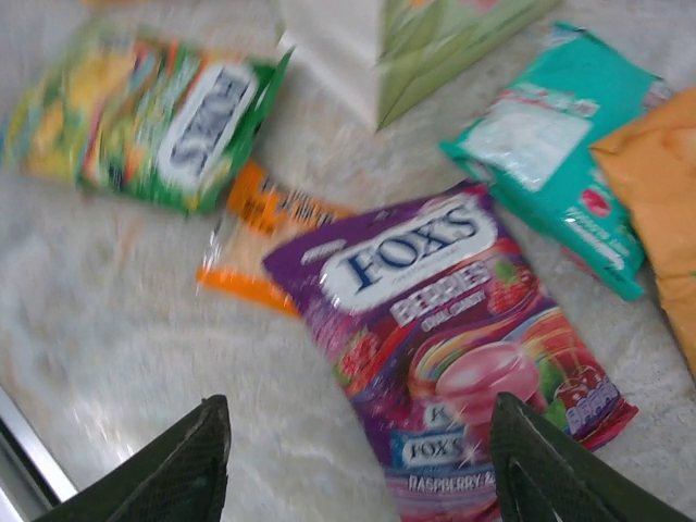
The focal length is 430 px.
the purple packet located at (456, 326)/the point at (87, 99) closer to camera: the purple packet located at (456, 326)
nearest to cam (the point at (387, 36)|the point at (315, 48)): the point at (387, 36)
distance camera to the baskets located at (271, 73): baskets not found
distance between the point at (426, 323) and the point at (587, 265): 106 mm
